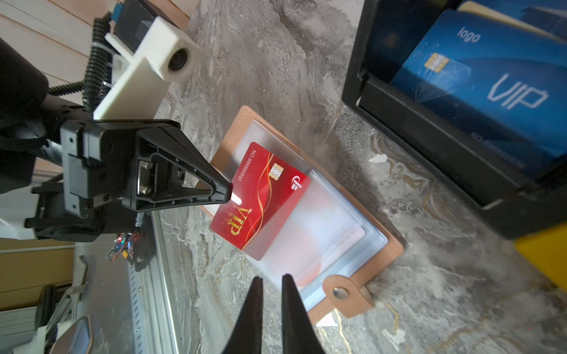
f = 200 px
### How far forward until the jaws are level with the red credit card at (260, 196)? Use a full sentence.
Along the tool axis, the red credit card at (260, 196) sits beyond the tool tip by 74 mm.

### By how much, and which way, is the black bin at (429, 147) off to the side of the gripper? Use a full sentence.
The arm's lateral step to align the jaws with the black bin at (429, 147) is 91 mm right.

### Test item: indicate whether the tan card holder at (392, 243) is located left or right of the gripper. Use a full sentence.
Measured against the claw, the tan card holder at (392, 243) lies right.

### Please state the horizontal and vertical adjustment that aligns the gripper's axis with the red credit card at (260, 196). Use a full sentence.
The end effector points straight at the red credit card at (260, 196) after shifting 6 mm left and 1 mm up.

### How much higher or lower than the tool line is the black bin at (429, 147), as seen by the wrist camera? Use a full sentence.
For the arm to point straight at the black bin at (429, 147), its up/down shift in the gripper's own frame is 50 mm up.

